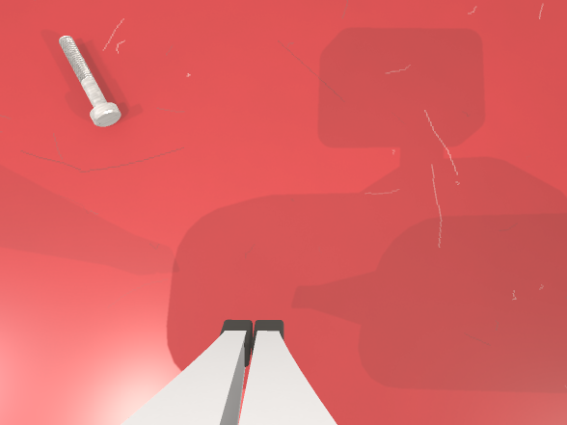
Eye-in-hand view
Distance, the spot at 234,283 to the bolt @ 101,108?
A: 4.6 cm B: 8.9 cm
B
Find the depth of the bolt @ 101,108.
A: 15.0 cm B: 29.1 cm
A
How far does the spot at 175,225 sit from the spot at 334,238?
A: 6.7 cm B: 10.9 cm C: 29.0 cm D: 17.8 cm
A
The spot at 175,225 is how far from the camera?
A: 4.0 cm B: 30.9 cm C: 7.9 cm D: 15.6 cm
D
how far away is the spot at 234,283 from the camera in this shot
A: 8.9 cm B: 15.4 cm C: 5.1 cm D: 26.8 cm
B
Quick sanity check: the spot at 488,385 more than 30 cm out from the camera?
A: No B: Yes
A
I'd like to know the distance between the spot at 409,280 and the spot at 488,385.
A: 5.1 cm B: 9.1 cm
A
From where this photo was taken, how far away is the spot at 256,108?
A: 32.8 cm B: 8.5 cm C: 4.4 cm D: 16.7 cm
D
